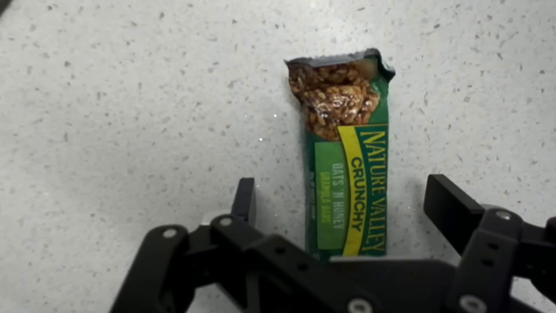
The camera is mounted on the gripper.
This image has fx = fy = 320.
Does this frame include the snack bar? True or false? True
From this vantage point, how far off is the surface at (162, 254)? Tell me briefly. 9.8 centimetres.
